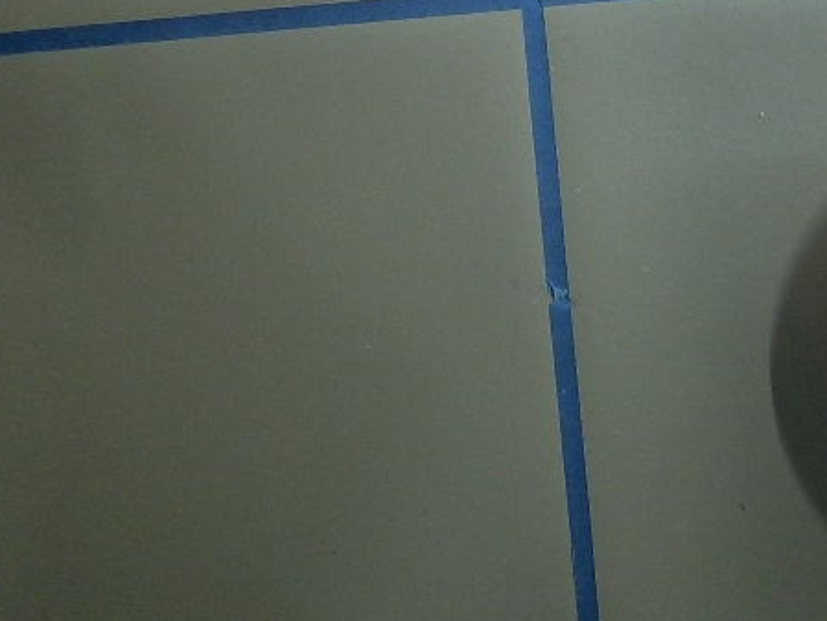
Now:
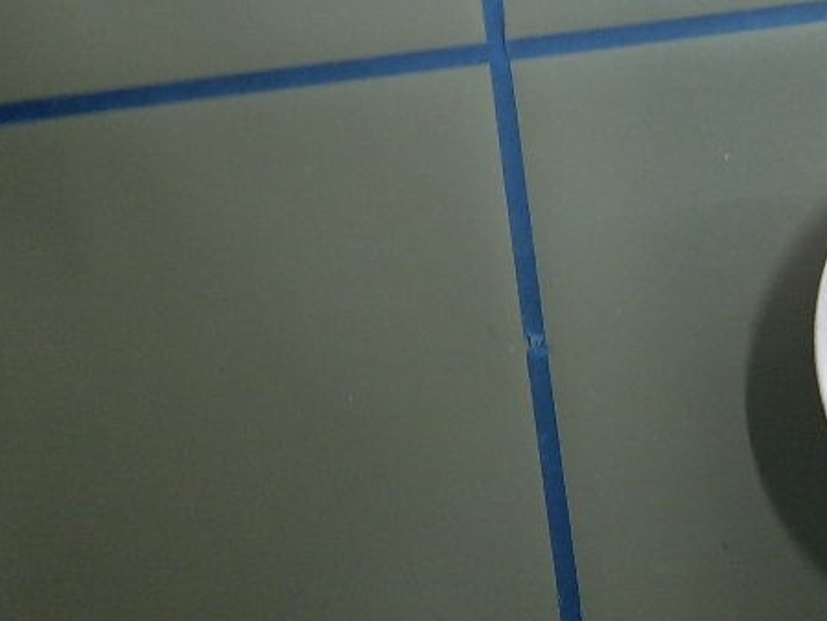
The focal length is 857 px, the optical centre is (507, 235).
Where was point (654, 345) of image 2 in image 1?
[680, 303]
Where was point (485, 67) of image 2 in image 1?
[516, 11]
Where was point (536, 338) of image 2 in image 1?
[560, 291]
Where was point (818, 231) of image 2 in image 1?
out of view
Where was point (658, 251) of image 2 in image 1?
[688, 208]
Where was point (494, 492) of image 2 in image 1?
[512, 447]
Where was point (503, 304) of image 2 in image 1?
[528, 257]
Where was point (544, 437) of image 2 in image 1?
[564, 393]
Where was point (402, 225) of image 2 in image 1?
[427, 172]
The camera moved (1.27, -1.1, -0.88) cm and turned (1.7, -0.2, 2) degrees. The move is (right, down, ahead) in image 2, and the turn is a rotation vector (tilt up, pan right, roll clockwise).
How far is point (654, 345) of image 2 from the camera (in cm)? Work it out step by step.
In image 1: (680, 303)
Lens distortion: small
With the camera's turn undone = (680, 303) rotated by (-1.7, 0.2, -2) degrees = (686, 323)
Disparity in x = 686 - 654 = 32 px
Pixels from centre = 686 - 507 = 179 px
Depth = (focal length * move right - pixels from centre * move ahead) / disparity = (857 * 1.27 - 179 * (-0.88)) / 32 = (1088.39 - (-157.52)) / 32 = 1245.91 / 32 = 38.9 cm
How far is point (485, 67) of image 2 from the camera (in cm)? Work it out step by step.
In image 1: (516, 11)
Lens distortion: small
With the camera's turn undone = (516, 11) rotated by (-1.7, 0.2, -2) degrees = (512, 38)
Disparity in y = 38 - 67 = -29 px
Pixels from centre = 38 - 235 = -197 px
Depth = (focal length * move down - pixels from centre * move ahead) / disparity = (857 * (-1.1) - (-197) * (-0.88)) / (-29) = (-942.7 - 173.36) / (-29) = -1116.06 / (-29) = 38.5 cm
